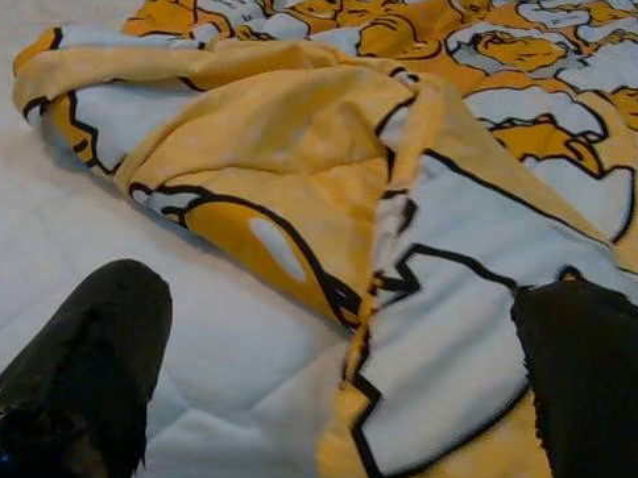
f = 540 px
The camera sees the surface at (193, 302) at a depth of 33.0 cm.
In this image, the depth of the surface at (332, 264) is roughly 31.2 cm.
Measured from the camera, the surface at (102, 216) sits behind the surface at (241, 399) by 7.9 cm.
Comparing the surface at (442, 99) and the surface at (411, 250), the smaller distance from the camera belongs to the surface at (411, 250).
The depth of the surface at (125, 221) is 37.9 cm.
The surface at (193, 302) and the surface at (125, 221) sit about 9.4 cm from each other.
